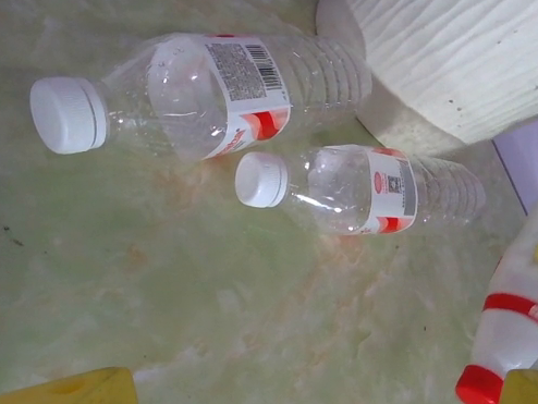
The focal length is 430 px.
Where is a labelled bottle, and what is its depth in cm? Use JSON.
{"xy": [199, 96], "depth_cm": 20.8}
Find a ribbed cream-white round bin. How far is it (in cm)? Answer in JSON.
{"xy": [476, 50], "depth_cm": 30.7}
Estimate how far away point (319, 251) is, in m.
0.305
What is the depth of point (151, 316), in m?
0.211
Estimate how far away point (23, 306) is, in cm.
17.7
